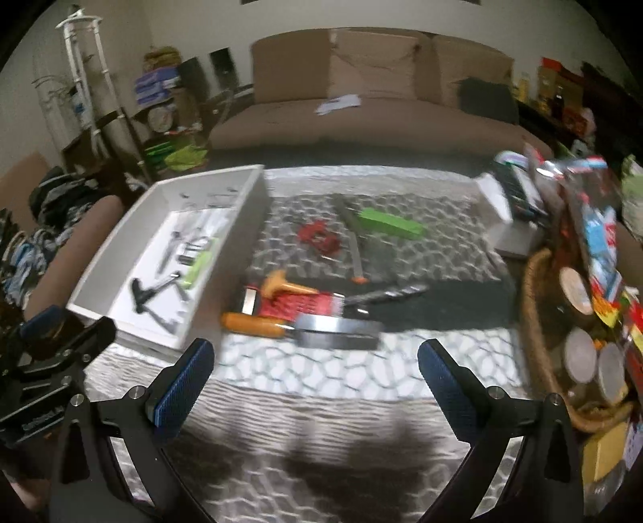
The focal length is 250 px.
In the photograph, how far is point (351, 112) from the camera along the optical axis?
979mm

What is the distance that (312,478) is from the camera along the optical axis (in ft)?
0.698

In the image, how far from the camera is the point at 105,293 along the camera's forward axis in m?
0.379

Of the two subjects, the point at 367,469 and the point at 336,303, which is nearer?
the point at 367,469

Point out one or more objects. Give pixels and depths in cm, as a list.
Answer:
- table (322, 381): 29.7 cm

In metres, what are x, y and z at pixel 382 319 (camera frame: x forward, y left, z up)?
(0.344, -0.096, -0.076)

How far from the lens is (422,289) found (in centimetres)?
34.5

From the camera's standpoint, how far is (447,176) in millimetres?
568

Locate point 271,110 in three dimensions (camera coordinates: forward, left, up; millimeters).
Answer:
(1191, 252, 891)

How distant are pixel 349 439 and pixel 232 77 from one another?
6.914 feet

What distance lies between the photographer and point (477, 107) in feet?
3.184

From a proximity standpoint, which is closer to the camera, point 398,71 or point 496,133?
point 496,133

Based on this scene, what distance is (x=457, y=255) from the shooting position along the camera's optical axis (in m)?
0.400

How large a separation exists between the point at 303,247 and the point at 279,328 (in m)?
0.178

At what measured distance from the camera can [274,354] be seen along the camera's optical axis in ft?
1.078

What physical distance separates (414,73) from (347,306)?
1.472 m

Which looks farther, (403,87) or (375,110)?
(403,87)

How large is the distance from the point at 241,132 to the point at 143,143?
1.182 m
